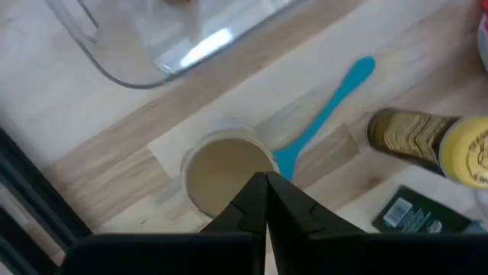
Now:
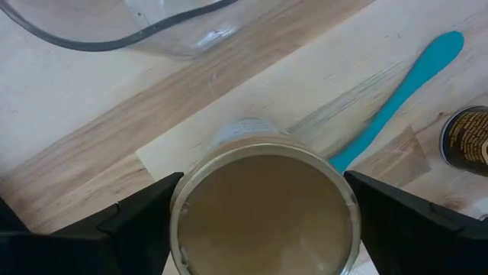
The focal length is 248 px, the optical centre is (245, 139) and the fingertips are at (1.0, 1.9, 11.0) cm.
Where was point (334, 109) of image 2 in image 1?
[288, 111]
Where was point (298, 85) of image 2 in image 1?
[263, 95]
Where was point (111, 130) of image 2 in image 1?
[128, 130]
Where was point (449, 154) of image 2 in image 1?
[371, 141]
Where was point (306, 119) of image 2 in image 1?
[268, 119]
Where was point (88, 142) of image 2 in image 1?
[111, 139]
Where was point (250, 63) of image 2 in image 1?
[229, 80]
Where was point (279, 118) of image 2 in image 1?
[249, 119]
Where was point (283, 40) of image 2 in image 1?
[252, 64]
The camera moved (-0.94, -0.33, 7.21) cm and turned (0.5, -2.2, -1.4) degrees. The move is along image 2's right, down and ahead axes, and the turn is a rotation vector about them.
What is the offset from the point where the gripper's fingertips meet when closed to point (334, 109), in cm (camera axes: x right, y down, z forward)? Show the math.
Same point in image 1: (288, 111)
Lens distortion: small
With the camera's turn undone = (288, 111) rotated by (-0.5, 2.2, 1.4) degrees = (298, 114)
Parallax in x = 298 − 334 = -36 px
Pixels from centre = 298 − 245 = 53 px
Depth = (focal length × move right − pixels from centre × move ahead) ÷ parallax = (248 × (-0.94) − 53 × 7.21) ÷ (-36) = (-233.12 − 382.13) ÷ (-36) = -615.25 ÷ (-36) = 17.1 cm
Right of the camera = (x − centre x) × depth ÷ focal length = (334 − 245) × 17.1 ÷ 248 = 6.1 cm
Down from the camera = (y − centre y) × depth ÷ focal length = (109 − 139) × 17.1 ÷ 248 = -2.1 cm
From the fingertips = (right, down, depth) − fingertips = (6.1, -2.1, 17.1) − (1.0, 1.9, 11.0) = (5.1, -4.0, 6.1) cm
Between the fingers? no
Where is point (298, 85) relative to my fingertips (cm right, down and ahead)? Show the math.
Same point in image 1: (263, 95)
Lens distortion: small
With the camera's turn undone = (263, 95) rotated by (-0.5, 2.2, 1.4) degrees = (274, 98)
Parallax in x = 274 − 298 = -24 px
Pixels from centre = 274 − 245 = 29 px
Depth = (focal length × move right − pixels from centre × move ahead) ÷ parallax = (248 × (-0.94) − 29 × 7.21) ÷ (-24) = (-233.12 − 209.09) ÷ (-24) = -442.21 ÷ (-24) = 18.4 cm
Right of the camera = (x − centre x) × depth ÷ focal length = (298 − 245) × 18.4 ÷ 248 = 3.9 cm
Down from the camera = (y − centre y) × depth ÷ focal length = (85 − 139) × 18.4 ÷ 248 = -4.0 cm
From the fingertips = (right, down, depth) − fingertips = (3.9, -4.0, 18.4) − (1.0, 1.9, 11.0) = (2.9, -5.9, 7.4) cm
Between the fingers? no
